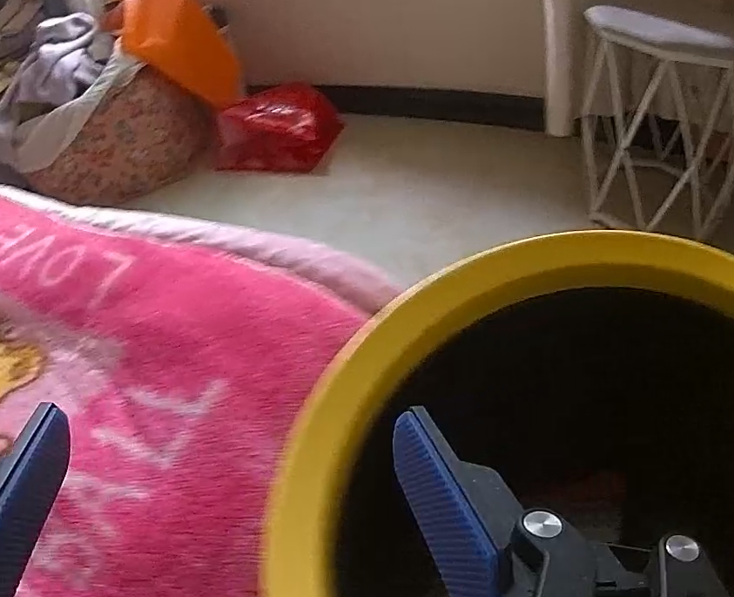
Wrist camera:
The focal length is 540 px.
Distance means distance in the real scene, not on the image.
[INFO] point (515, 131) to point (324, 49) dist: 0.589 m
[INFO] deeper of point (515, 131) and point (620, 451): point (515, 131)
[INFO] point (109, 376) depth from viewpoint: 0.256 m
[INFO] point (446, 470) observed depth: 0.100 m
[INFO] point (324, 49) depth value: 1.427 m
